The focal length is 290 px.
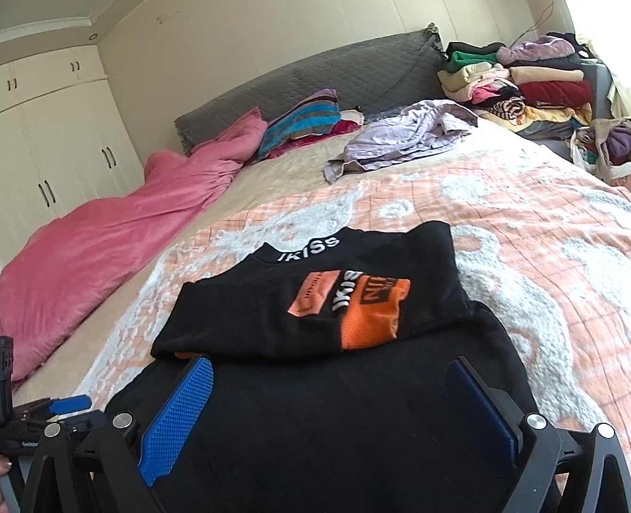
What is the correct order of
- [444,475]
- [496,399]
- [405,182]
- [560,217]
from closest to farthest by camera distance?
[496,399], [444,475], [560,217], [405,182]

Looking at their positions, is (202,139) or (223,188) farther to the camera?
(202,139)

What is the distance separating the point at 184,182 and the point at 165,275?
2.255ft

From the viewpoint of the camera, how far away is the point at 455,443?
0.447ft

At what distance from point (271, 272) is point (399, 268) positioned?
7.30 inches

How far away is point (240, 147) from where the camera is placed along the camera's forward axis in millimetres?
1668

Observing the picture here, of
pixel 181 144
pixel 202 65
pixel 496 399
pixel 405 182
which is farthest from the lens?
pixel 181 144

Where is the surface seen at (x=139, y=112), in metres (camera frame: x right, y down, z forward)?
(-1.777, -1.480, 2.263)

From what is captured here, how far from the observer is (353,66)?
67.61 inches

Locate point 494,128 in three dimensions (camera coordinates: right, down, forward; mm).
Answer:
(614, -463, 798)

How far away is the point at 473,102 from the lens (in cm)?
129.5

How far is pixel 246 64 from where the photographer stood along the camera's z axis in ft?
6.475

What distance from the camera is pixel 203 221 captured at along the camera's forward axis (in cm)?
96.9

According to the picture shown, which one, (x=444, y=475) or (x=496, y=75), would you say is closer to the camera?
(x=444, y=475)

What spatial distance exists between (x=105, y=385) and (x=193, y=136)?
2.316 metres

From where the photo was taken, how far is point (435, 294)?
251 mm

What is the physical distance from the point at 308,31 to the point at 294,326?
7.819ft

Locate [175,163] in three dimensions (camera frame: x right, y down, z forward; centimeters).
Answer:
(-82.0, -55.3, 149.6)

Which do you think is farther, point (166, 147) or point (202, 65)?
point (166, 147)

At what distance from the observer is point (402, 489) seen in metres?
0.126

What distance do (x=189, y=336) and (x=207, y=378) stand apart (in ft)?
0.800

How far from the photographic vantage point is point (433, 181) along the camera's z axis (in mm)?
520

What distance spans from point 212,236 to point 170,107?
7.670 ft
